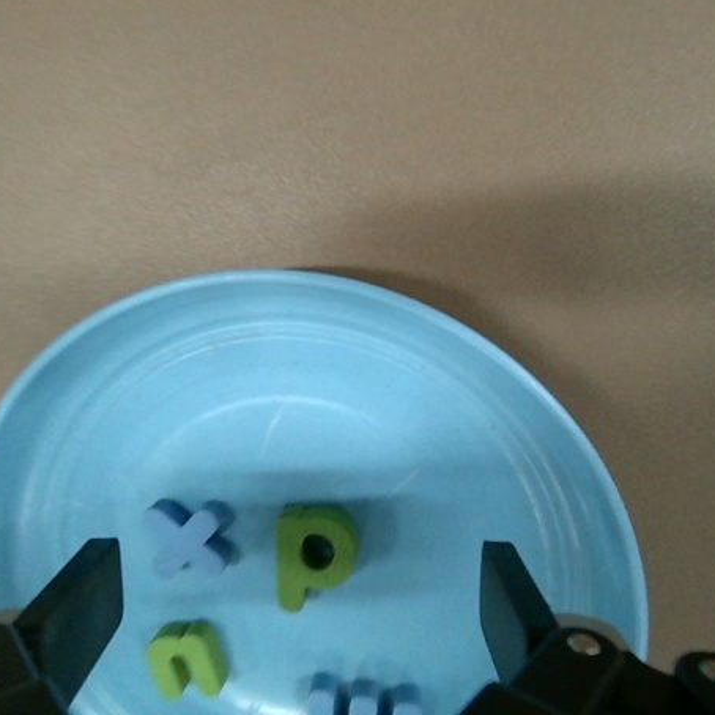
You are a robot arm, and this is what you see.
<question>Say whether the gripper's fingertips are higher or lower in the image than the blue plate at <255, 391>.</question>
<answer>lower</answer>
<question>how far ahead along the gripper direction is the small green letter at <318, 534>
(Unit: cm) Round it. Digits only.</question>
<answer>2</answer>
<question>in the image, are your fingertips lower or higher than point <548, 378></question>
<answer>lower</answer>
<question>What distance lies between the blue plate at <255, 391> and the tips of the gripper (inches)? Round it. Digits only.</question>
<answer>2</answer>
